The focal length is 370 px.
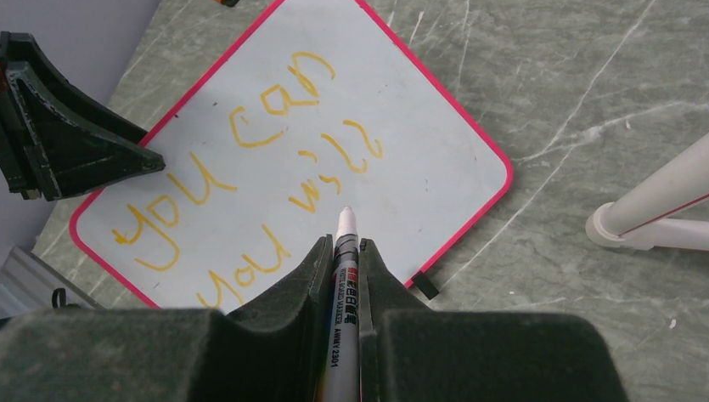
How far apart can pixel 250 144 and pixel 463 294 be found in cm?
25.6

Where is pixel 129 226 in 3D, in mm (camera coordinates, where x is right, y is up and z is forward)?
(-212, -24, 349)

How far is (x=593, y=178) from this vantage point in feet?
1.169

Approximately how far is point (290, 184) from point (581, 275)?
287 millimetres

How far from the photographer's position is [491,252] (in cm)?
37.4

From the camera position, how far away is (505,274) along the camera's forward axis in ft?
1.194

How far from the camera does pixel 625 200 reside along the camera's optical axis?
24.7 cm

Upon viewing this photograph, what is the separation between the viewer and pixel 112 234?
0.349m

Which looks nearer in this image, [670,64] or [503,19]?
[670,64]

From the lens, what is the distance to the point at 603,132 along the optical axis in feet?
1.190

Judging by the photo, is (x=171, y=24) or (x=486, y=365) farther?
(x=171, y=24)

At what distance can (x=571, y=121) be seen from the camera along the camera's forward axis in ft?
1.233

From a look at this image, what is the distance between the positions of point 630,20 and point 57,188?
1.835ft

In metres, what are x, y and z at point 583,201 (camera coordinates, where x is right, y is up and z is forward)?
(0.225, -0.001, 0.354)

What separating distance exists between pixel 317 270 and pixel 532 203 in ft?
1.078

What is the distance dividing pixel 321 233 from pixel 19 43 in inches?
10.70

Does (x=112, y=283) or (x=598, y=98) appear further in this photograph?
(x=112, y=283)

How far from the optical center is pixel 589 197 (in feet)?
1.161

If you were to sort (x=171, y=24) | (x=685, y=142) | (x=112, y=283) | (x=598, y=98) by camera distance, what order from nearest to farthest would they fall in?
(x=685, y=142)
(x=598, y=98)
(x=112, y=283)
(x=171, y=24)

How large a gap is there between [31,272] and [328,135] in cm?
60.3

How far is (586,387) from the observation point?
30mm

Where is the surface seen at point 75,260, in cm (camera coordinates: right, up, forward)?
(-44.3, -9.5, 58.9)

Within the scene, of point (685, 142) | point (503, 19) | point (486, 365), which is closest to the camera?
point (486, 365)
